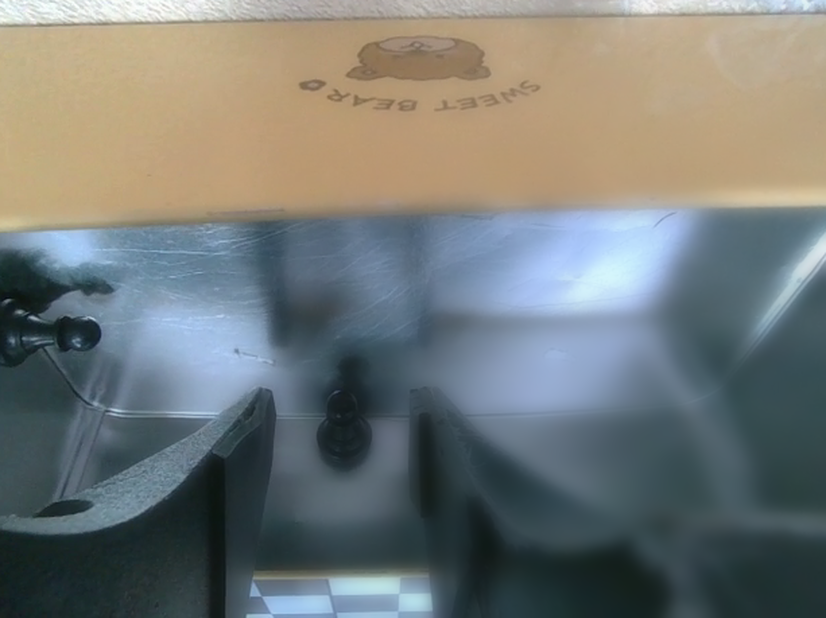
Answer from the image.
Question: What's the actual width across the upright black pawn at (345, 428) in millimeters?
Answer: 15 mm

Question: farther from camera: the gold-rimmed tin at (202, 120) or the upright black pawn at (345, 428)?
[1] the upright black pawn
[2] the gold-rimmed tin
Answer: 1

